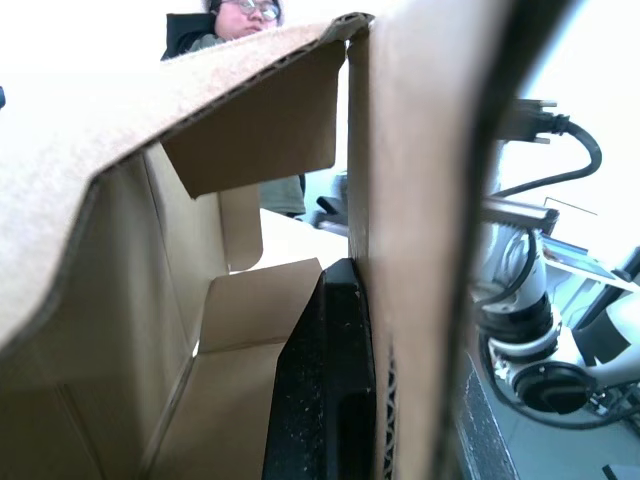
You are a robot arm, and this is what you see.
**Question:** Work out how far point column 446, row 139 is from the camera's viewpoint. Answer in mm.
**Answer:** 45

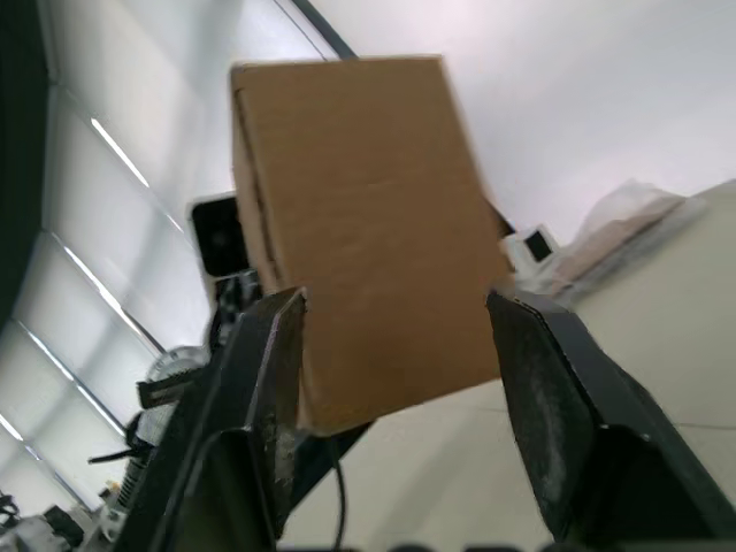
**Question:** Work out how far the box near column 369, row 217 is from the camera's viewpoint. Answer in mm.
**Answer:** 115

